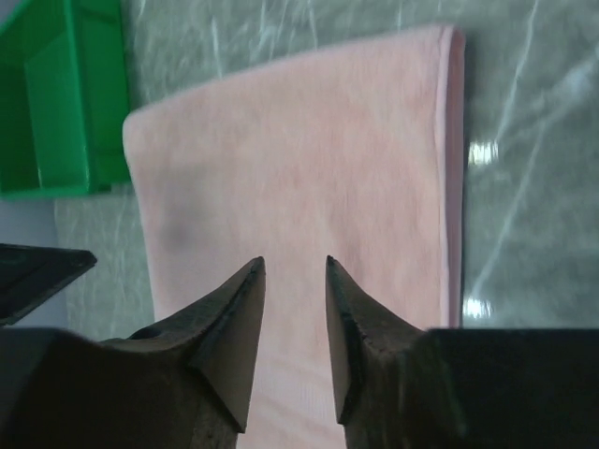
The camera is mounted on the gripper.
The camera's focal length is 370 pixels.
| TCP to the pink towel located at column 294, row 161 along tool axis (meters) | 0.144 |
